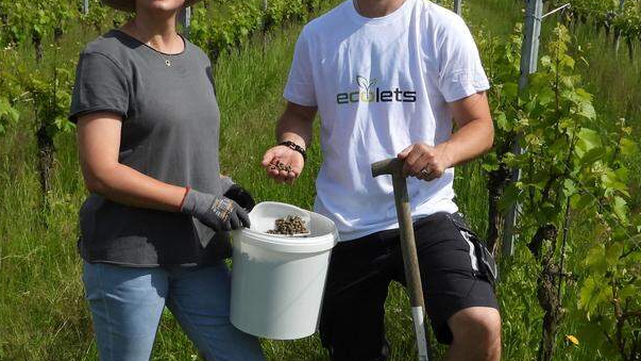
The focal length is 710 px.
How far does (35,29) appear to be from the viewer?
11.3 meters

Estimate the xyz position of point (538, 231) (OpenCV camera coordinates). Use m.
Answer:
(0.98, 0.23, 3.26)

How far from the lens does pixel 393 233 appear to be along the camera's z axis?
2266 millimetres

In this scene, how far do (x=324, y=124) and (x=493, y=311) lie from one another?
803 mm

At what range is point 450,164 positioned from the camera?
6.86 ft

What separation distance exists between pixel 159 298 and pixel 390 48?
3.40ft

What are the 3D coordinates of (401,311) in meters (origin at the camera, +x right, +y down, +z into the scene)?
(0.36, 0.59, 3.27)

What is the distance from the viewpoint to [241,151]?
5.91 metres

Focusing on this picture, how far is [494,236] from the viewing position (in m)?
4.06

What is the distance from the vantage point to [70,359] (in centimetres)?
292

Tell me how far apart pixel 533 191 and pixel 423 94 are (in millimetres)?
879

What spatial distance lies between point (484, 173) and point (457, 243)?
2.77 meters

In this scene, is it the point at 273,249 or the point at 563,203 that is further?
the point at 563,203

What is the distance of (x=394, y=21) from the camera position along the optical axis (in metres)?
2.29

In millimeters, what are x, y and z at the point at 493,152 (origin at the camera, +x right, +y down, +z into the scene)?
(980, -159, 4056)

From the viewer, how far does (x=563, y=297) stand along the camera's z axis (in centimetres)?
340

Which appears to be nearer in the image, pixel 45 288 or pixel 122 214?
pixel 122 214

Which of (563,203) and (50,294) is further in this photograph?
(50,294)

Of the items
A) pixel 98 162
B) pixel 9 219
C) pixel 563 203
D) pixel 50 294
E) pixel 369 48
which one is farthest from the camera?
pixel 9 219

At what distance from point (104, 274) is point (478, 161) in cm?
352

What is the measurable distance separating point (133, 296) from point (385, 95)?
0.97 metres

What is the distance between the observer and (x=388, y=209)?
2280mm

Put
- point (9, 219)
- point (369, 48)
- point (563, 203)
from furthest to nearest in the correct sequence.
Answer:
1. point (9, 219)
2. point (563, 203)
3. point (369, 48)
